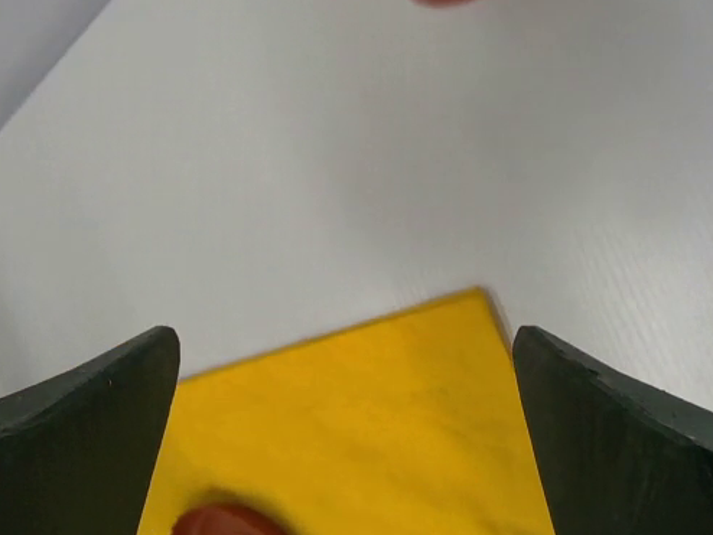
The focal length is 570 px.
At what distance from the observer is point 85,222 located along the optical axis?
1.491 feet

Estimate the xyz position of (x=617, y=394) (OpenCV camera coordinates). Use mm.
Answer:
(45, 22, 97)

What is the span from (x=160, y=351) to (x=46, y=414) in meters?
0.047

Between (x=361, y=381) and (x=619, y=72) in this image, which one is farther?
(x=361, y=381)

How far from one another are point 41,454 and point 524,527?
0.898 ft

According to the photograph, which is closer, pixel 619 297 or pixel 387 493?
pixel 619 297

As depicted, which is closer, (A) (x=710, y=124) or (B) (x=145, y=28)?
(A) (x=710, y=124)

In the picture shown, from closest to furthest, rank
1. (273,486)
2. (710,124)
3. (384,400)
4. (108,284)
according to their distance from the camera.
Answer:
(710,124)
(384,400)
(273,486)
(108,284)

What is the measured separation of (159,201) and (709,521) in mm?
383

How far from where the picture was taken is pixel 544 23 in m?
0.231

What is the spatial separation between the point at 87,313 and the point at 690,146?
0.462 m

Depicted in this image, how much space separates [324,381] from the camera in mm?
349

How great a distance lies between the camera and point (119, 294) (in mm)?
454

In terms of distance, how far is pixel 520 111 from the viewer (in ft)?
0.807

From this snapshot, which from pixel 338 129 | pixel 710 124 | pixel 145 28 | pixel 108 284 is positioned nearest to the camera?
pixel 710 124

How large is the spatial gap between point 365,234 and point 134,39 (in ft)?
0.690

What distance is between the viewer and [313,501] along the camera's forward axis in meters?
0.383

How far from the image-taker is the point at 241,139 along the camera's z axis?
33.9 centimetres

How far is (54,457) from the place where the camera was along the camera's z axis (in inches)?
3.45

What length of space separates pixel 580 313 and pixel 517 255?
38 mm

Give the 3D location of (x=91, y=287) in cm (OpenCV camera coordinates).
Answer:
(-22.3, 1.7, 47.5)

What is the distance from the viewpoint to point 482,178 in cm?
26.2

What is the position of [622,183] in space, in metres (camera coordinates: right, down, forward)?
(0.109, -0.034, 0.230)
